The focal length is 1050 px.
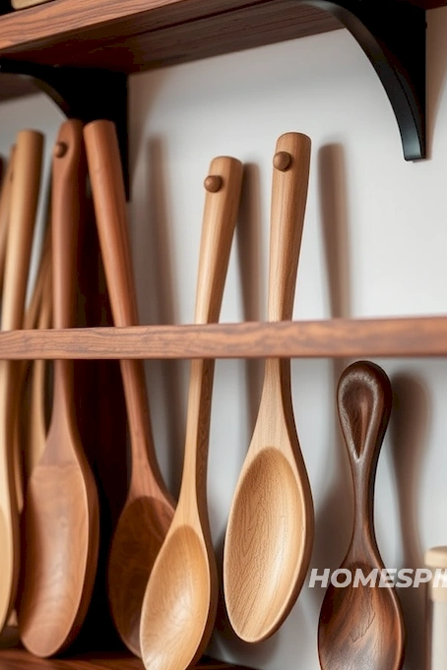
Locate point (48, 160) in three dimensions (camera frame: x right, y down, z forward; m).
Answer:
(-0.19, -0.19, 1.14)

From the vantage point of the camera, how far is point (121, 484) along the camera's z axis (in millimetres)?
1059

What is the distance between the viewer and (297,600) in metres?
0.90

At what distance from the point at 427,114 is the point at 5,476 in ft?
1.70

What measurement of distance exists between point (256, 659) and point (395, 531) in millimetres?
195

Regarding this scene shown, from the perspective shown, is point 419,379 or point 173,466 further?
point 173,466

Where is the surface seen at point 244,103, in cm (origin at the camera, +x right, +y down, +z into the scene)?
(2, -21, 95)

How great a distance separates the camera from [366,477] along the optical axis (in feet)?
2.64

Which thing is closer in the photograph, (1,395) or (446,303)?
(446,303)

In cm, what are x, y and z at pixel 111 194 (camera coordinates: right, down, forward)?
(-10, -13, 96)

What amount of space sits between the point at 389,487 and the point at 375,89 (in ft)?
1.05

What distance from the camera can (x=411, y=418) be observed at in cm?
82

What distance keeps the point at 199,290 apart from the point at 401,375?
0.60 ft

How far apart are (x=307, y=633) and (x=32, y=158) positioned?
0.52m

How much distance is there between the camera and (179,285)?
3.30 feet

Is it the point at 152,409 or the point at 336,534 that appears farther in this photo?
the point at 152,409

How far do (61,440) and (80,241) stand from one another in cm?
19

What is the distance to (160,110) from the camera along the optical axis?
103cm

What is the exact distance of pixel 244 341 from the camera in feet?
2.35

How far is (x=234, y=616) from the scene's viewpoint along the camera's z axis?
33.0 inches

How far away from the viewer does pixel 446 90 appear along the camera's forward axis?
80 cm
